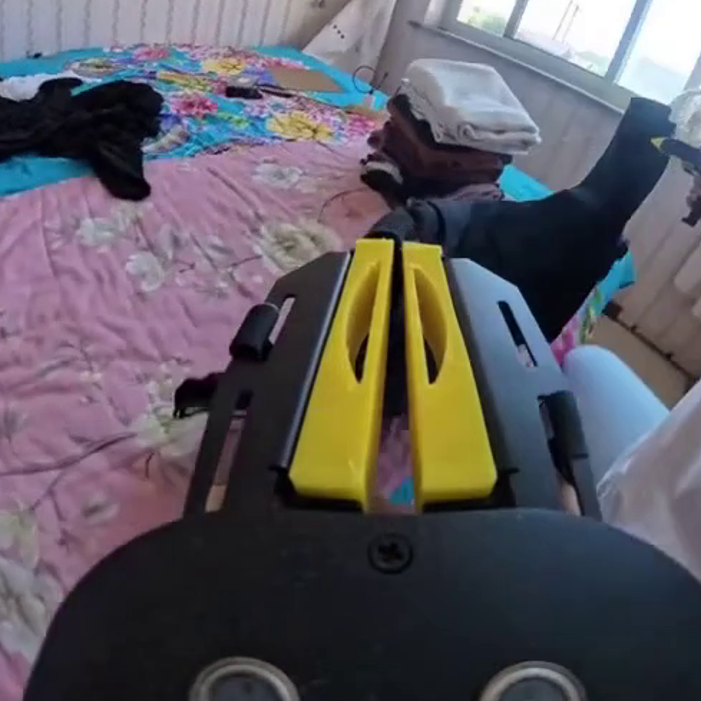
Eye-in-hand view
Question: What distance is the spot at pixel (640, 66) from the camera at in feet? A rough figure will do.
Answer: 4 feet

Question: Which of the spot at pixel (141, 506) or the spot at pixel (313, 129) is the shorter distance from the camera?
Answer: The spot at pixel (141, 506)

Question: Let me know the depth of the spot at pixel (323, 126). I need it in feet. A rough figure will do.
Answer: 4 feet

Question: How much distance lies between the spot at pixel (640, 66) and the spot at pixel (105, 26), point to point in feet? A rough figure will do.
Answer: 9 feet

